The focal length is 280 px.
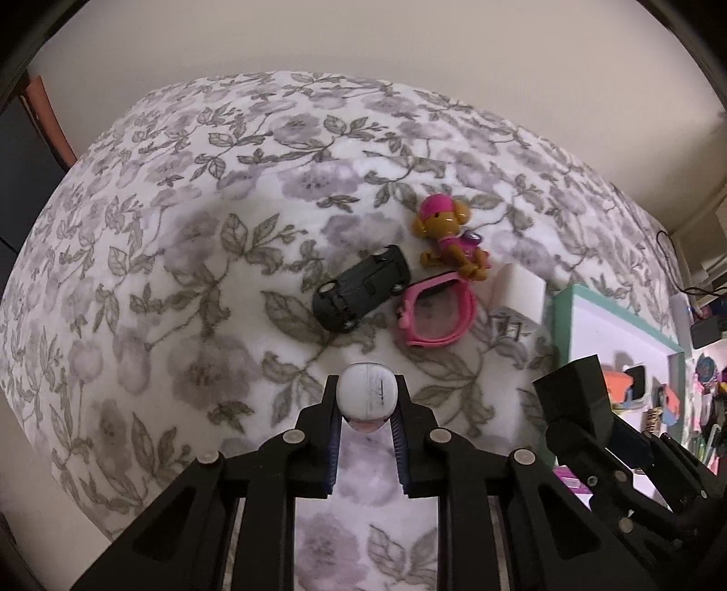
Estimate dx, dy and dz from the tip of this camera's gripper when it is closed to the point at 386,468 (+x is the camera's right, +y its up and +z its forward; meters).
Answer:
(0.017, -0.072, 0.039)

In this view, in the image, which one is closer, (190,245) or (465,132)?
(190,245)

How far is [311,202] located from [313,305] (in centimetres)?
11.4

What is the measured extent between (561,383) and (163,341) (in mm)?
271

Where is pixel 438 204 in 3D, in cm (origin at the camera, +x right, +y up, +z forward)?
(6.1, 8.6, 20.7)

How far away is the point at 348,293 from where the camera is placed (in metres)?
0.183

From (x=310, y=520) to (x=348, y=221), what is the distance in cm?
23.9

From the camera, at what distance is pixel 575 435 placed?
0.093 m

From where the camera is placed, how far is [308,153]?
26.4 centimetres

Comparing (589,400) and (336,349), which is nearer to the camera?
(589,400)

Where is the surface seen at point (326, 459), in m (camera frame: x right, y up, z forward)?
(-0.011, -0.045, 0.076)

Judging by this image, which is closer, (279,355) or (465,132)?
(279,355)

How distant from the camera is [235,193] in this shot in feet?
0.758

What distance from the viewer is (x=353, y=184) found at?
0.813 ft

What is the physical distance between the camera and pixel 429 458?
7.5 centimetres

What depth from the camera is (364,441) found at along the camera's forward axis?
17.5 centimetres

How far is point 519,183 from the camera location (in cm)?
27.6

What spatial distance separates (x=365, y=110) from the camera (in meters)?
0.303

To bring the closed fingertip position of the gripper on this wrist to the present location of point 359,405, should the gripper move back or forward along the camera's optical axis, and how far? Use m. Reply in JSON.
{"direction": "back", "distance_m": 0.036}

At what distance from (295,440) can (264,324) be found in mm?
131

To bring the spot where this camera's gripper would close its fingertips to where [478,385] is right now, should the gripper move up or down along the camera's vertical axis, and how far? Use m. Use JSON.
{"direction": "down", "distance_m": 0.021}

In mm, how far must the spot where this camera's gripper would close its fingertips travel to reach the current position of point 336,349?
68

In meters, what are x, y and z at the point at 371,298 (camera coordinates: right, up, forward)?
(0.006, 0.009, 0.191)

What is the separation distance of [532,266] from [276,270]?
0.775 ft

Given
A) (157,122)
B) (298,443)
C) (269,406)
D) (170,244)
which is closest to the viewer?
(298,443)

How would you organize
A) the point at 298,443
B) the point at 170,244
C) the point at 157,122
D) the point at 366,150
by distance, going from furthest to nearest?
the point at 157,122 > the point at 366,150 > the point at 170,244 > the point at 298,443

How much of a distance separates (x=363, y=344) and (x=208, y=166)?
0.265 meters
